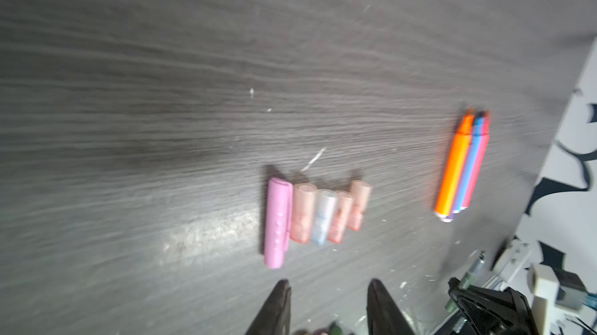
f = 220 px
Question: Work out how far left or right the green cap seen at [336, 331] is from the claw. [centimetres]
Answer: 1.0 centimetres right.

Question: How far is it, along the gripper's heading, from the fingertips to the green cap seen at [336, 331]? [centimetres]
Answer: Approximately 7.2 centimetres.

